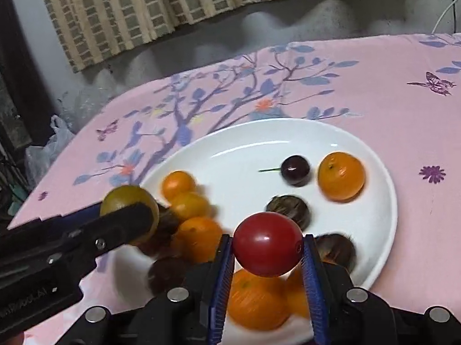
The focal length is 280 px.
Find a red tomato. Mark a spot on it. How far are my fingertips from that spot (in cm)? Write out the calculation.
Where the fingertips would meet: pixel (269, 249), depth ≈ 12.9 cm
Red tomato: pixel (266, 241), depth ≈ 10.9 cm
Ahead = object depth - fingertip depth = 10.9 - 12.9 = -2.0 cm
Right of the fingertips ≈ -0.1 cm
Down from the fingertips ≈ -0.9 cm
Total distance = √(ahead² + right² + down²) = √((-2.0)² + (-0.1)² + (-0.9)²) = 2.2 cm
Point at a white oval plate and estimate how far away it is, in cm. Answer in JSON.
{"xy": [224, 161], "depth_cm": 32.1}
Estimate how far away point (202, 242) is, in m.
0.209
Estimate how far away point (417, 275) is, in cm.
17.1
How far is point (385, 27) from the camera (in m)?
0.863
